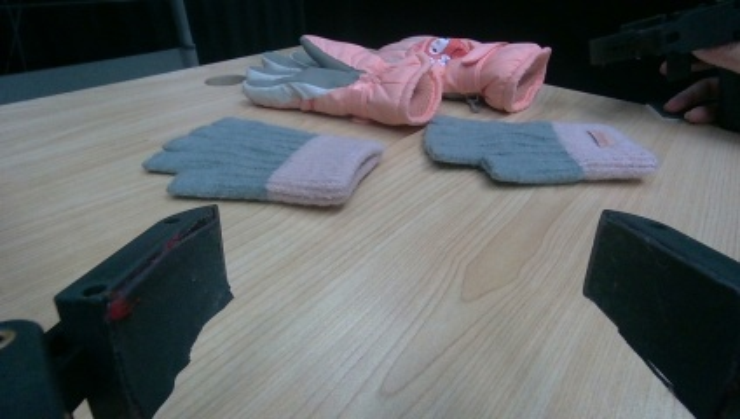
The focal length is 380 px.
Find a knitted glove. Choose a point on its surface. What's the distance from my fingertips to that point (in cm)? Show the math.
Where the fingertips would meet: at (402, 234), depth: about 11.4 cm
Knitted glove: at (243, 159), depth: about 26.3 cm
Ahead = object depth - fingertip depth = 26.3 - 11.4 = 14.9 cm
Right of the fingertips: about -9.7 cm
Down from the fingertips: about -4.2 cm
Straight-line distance = sqrt(ahead^2 + right^2 + down^2) = sqrt(14.9^2 + (-9.7)^2 + (-4.2)^2) = 18.3 cm
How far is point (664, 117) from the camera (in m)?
0.378
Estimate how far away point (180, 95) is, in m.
0.407
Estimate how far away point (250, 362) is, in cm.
14.6
